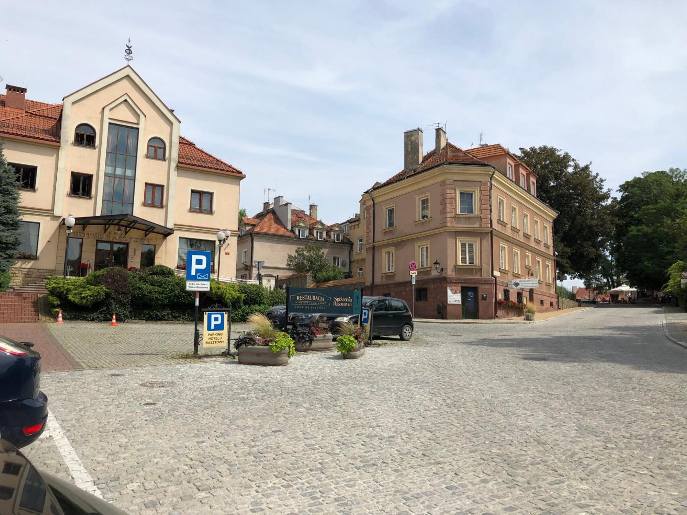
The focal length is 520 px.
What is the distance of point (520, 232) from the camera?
41312mm

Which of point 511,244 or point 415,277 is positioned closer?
point 415,277

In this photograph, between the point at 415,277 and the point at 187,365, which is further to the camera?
the point at 415,277

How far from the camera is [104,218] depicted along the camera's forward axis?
88.7 feet

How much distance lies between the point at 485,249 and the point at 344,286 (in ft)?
39.6

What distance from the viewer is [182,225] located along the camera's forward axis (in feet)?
104

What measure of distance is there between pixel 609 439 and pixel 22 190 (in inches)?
1155

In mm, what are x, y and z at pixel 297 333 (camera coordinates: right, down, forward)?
(-1242, 2060, 14117)

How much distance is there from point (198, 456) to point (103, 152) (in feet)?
92.2

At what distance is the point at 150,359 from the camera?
1202cm

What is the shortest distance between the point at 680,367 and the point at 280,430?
34.1 ft

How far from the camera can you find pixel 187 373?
10.4m

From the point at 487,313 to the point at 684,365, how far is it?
21361 mm

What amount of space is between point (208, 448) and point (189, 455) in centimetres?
26

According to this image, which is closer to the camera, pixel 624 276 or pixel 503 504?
pixel 503 504

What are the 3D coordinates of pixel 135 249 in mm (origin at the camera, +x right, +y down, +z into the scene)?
(-11980, -484, 29984)

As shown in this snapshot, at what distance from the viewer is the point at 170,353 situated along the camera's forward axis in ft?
43.4

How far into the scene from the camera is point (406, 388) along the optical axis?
365 inches

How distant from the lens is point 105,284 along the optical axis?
73.3ft

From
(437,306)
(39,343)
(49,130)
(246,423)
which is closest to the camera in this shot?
(246,423)

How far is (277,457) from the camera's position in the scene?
544 cm

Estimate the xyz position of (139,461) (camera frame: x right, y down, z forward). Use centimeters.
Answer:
(-204, 204, 520)

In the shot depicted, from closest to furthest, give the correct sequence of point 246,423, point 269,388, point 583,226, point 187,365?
point 246,423
point 269,388
point 187,365
point 583,226
